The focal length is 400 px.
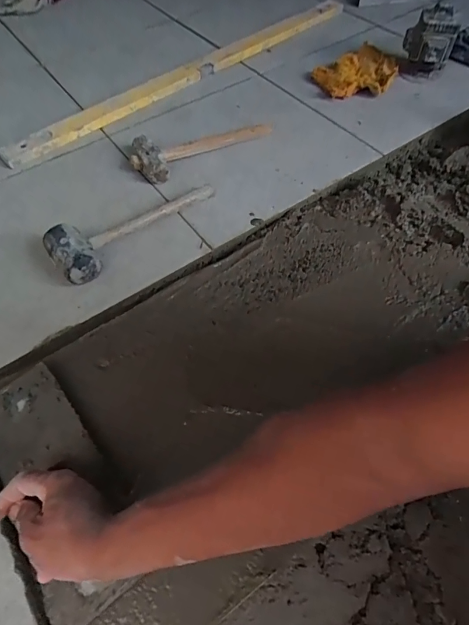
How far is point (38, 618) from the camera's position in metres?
0.40

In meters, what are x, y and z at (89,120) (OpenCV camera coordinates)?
(-0.305, -0.404, 0.837)

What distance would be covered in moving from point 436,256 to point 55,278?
0.59m

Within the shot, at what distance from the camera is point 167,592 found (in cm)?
40.8

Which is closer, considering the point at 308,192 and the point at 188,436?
the point at 188,436

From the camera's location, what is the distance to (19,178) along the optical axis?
78.3 cm

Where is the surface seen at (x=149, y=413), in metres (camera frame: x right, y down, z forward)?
(-0.107, 0.126, 0.501)

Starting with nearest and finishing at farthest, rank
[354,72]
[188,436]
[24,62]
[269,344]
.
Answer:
[188,436], [269,344], [354,72], [24,62]

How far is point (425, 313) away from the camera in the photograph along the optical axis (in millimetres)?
553

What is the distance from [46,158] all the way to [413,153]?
74.4cm

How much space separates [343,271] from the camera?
0.60 meters

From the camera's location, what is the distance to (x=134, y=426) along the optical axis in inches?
19.38

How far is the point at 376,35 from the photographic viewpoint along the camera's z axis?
0.99 metres

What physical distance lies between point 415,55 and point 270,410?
0.85 m

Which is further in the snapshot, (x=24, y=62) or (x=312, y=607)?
(x=24, y=62)

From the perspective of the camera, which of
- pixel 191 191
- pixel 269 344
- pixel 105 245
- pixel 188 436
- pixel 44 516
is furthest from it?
pixel 191 191

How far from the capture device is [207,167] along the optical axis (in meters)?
0.74

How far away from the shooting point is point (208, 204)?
69.8 centimetres

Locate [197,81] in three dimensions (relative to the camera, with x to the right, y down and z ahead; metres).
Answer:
(-0.086, -0.536, 0.920)

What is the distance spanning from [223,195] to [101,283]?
0.889ft

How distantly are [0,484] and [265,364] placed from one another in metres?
0.35

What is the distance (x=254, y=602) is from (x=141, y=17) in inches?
49.17

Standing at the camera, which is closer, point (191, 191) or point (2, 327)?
point (2, 327)
